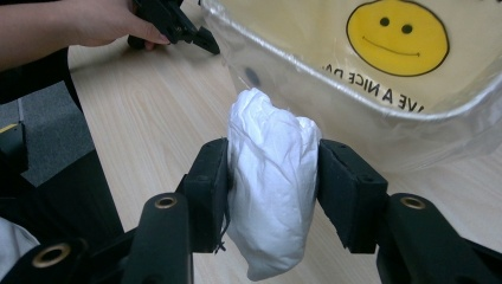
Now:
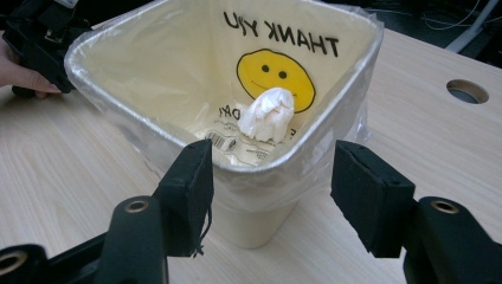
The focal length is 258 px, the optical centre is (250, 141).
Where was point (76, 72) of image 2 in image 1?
[210, 10]
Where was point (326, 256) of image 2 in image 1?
hidden
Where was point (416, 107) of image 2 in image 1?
out of view
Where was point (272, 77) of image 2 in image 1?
[392, 32]
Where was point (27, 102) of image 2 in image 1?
[138, 53]
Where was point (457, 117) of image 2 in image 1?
out of view
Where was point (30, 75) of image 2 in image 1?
[145, 26]
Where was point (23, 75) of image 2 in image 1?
[140, 25]
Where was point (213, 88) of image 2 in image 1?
[317, 44]
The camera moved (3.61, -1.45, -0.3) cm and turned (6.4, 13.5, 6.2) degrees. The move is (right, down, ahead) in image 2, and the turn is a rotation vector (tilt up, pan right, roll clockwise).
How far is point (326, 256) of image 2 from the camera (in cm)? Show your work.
Same point in image 1: hidden, so can't triangulate
Depth by eye ≈ 21.8 cm
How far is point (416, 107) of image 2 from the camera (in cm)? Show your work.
Same point in image 1: out of view, so can't triangulate
Depth by eye ≈ 32.6 cm
